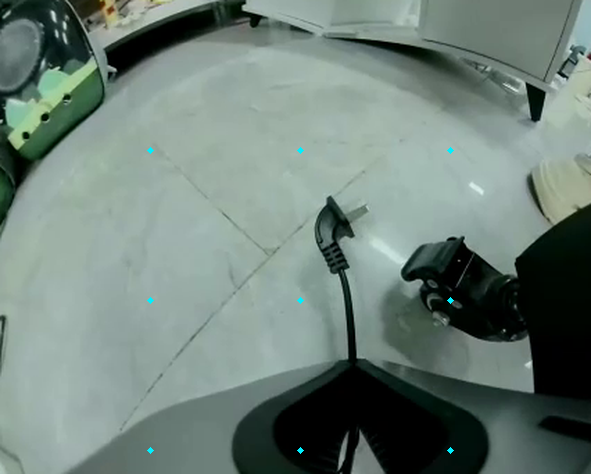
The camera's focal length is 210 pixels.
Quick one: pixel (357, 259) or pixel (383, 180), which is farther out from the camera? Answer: pixel (383, 180)
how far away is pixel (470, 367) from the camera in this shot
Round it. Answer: approximately 9 cm
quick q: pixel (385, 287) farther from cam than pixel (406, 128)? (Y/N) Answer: N
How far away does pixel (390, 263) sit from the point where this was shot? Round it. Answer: approximately 14 cm
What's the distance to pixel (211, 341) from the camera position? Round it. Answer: approximately 13 cm
